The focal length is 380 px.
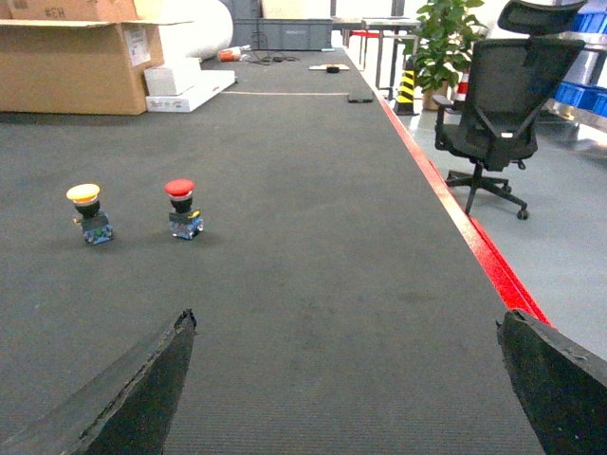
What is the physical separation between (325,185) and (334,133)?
33.5cm

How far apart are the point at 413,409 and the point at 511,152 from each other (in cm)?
208.4

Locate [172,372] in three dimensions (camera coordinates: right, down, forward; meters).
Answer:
(-0.032, 0.031, 0.087)

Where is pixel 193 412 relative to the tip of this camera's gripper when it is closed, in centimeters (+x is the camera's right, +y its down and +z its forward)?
(-10.7, 12.5, 21.5)

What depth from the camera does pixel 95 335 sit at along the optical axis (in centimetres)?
38.5

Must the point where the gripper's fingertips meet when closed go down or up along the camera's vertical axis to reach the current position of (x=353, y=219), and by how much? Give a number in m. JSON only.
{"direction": "up", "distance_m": 0.049}

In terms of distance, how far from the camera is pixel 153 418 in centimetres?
7.9

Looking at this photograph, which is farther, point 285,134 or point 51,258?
point 285,134

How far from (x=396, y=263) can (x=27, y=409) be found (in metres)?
0.41

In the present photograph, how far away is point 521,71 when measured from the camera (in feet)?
6.08

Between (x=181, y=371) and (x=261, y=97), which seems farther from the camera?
(x=261, y=97)

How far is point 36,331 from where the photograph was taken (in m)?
0.39

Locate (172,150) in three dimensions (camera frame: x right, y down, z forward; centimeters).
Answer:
(-32.6, -20.2, 89.0)

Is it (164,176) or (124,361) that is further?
(164,176)

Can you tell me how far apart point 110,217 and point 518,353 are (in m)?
0.62

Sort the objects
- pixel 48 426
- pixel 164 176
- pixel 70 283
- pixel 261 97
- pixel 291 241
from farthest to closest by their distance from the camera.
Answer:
pixel 261 97, pixel 164 176, pixel 291 241, pixel 70 283, pixel 48 426

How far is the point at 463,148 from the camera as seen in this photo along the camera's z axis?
2.11 metres

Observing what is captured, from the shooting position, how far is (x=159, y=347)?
0.267ft

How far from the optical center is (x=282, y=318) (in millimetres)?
409

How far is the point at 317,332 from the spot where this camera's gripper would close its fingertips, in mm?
301

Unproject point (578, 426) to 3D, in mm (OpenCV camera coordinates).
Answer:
(53, 38, 75)

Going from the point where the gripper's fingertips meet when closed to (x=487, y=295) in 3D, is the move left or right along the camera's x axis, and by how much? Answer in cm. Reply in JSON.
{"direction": "right", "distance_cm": 19.7}

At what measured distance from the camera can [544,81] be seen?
1.88 m

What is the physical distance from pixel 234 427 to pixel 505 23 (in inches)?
81.47

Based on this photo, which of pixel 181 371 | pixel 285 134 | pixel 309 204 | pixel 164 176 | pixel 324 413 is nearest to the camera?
pixel 181 371

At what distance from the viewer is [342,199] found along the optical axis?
674 millimetres

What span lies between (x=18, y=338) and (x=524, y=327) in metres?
0.46
